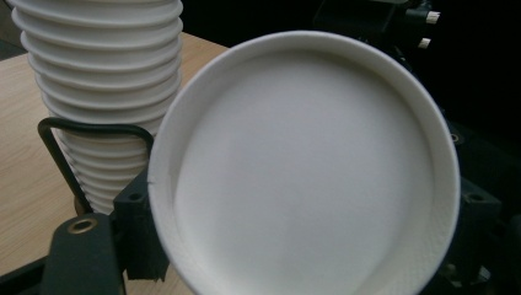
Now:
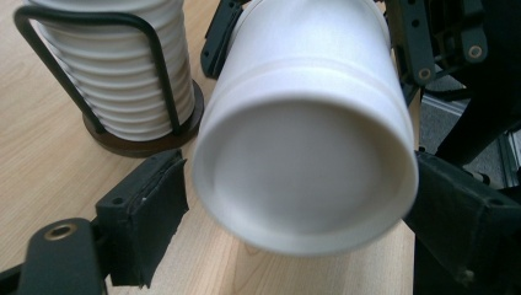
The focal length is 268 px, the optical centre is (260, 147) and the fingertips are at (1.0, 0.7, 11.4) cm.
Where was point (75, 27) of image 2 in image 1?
[87, 134]
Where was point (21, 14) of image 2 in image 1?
[45, 123]
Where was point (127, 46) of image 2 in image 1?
[126, 147]
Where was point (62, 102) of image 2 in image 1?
[56, 184]
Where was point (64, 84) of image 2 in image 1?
[64, 174]
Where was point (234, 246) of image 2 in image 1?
out of view
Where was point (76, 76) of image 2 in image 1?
[77, 168]
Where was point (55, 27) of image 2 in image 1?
[70, 132]
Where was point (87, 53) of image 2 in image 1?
[91, 151]
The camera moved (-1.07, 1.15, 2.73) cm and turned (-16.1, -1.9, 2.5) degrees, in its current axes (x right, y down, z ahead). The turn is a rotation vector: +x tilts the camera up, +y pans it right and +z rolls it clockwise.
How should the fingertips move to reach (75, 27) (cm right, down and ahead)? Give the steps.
Same point in image 1: (87, 134)
Lens distortion: small
With the camera's turn undone = (87, 134) rotated by (16.1, 1.9, -2.5) degrees = (89, 64)
Parallax in y = 64 - 27 = 37 px
Pixels from centre = 64 - 147 = -83 px
Depth = (focal length × move down - pixels from centre × move ahead) / parallax = (268 × 1.15 - (-83) × 2.73) / 37 = (308.2 - (-226.59)) / 37 = 534.79 / 37 = 14.5 cm
Right of the camera ≈ -10.2 cm
Down from the camera ≈ -6.6 cm
Offset = (right, down, depth) - fingertips = (-10.2, -6.6, 14.5) - (1.0, 0.7, 11.4) = (-11.2, -7.3, 3.1) cm
Would the fingertips close on that exact spot? no
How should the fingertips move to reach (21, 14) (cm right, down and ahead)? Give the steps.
Same point in image 1: (45, 123)
Lens distortion: small
With the camera's turn undone = (45, 123) rotated by (16.1, 1.9, -2.5) degrees = (44, 55)
Parallax in y = 55 - 14 = 41 px
Pixels from centre = 55 - 147 = -92 px
Depth = (focal length × move down - pixels from centre × move ahead) / parallax = (268 × 1.15 - (-92) × 2.73) / 41 = (308.2 - (-251.16)) / 41 = 559.36 / 41 = 13.6 cm
Right of the camera = (x - centre x) × depth / focal length = (21 - 260) × 13.6 / 268 = -12.1 cm
Down from the camera = (y - centre y) × depth / focal length = (14 - 147) × 13.6 / 268 = -6.7 cm
Offset = (right, down, depth) - fingertips = (-12.1, -6.7, 13.6) - (1.0, 0.7, 11.4) = (-13.1, -7.4, 2.2) cm
Would the fingertips close on that exact spot? no
